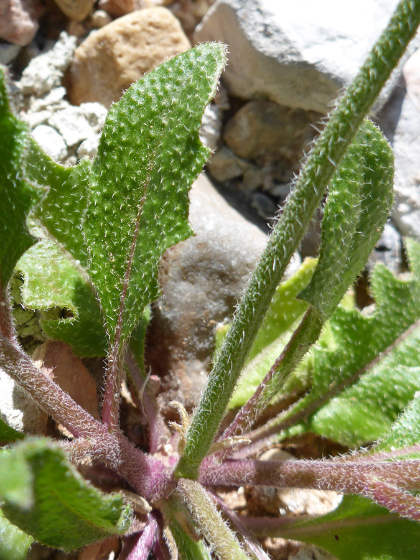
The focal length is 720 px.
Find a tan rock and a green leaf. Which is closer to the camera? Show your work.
Tan rock: pixel (124, 55), depth ≈ 10.5 cm
Green leaf: pixel (145, 180), depth ≈ 7.5 cm
Comparison: 7.5 < 10.5
Answer: green leaf
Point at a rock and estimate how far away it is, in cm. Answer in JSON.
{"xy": [200, 292], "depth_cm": 9.3}
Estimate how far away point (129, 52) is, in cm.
10.5
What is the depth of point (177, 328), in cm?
9.2
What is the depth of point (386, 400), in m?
0.085
